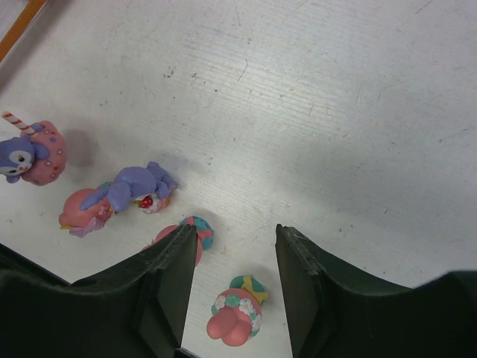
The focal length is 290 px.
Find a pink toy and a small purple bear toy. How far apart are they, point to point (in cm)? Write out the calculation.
Pink toy: at (80, 221), depth ≈ 26.3 cm
Small purple bear toy: at (135, 183), depth ≈ 24.4 cm
Offset in the image plane ≈ 6.7 cm
Depth offset = 26.3 − 24.4 = 1.9 cm
Total distance = √(offset in the image plane² + depth offset²) = √(6.7² + 1.9²) = 7.0 cm
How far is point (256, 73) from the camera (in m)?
0.26
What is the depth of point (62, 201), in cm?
33.2
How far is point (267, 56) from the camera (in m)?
0.25
